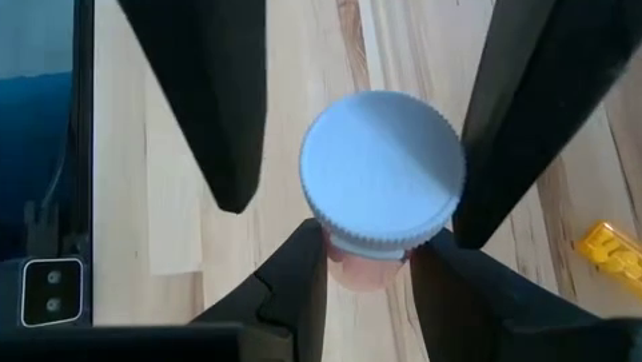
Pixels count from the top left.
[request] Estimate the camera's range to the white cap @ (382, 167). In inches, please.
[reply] 2.7 in or so.
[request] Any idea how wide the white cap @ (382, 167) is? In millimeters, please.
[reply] Roughly 27 mm.
